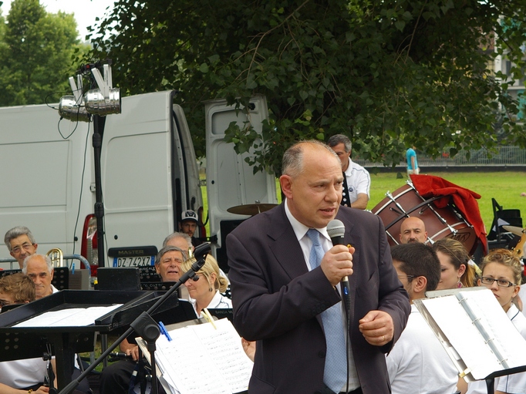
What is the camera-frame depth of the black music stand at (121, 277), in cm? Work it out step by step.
Edges: (97, 279), (140, 279)
True size across the view ~ 23.9 cm
Size in the image = 140 - 97 = 43 px
Focal length ~ 1550 px
Depth = focal length * true size / size in the image = 1550 * 23.9 / 43 = 861.5 cm
